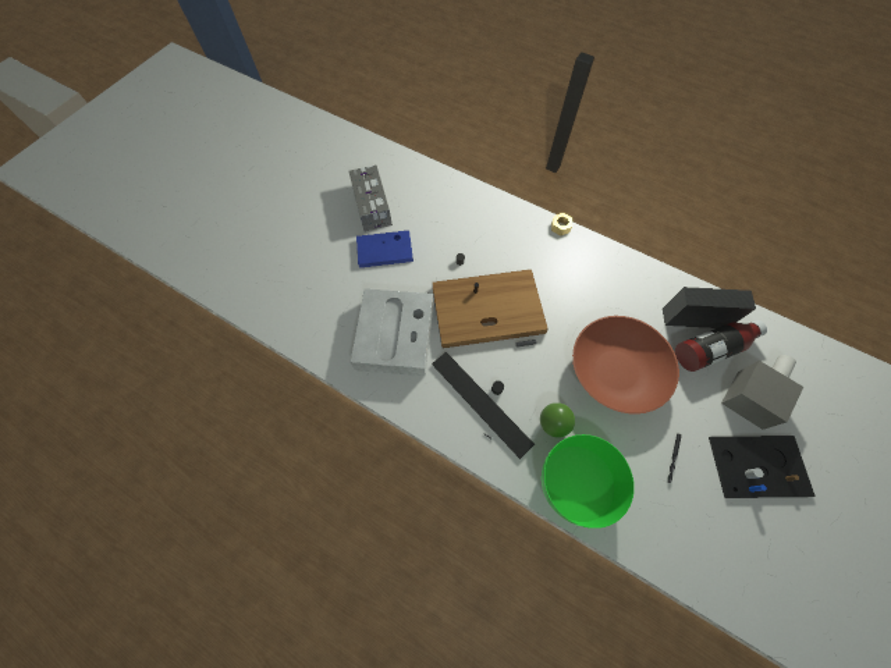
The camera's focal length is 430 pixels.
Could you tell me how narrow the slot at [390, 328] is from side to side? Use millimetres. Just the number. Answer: 34
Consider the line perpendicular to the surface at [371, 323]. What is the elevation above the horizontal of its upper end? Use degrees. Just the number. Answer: 90
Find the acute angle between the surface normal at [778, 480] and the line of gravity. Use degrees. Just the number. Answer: 1
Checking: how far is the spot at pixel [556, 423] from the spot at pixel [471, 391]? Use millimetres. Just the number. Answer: 153
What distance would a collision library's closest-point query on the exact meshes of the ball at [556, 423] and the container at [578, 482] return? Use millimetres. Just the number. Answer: 8
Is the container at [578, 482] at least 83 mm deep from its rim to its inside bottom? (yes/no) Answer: No
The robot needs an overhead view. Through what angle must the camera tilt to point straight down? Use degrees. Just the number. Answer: 24
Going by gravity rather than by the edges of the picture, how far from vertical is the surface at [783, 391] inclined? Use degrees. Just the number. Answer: 90
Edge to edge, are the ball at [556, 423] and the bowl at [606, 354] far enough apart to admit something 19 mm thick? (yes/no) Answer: Yes
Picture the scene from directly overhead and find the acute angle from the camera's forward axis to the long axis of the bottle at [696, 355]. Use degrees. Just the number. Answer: 69
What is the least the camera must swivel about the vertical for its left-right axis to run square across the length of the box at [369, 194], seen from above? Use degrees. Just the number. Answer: 15
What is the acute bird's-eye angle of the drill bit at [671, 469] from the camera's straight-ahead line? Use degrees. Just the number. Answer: 24
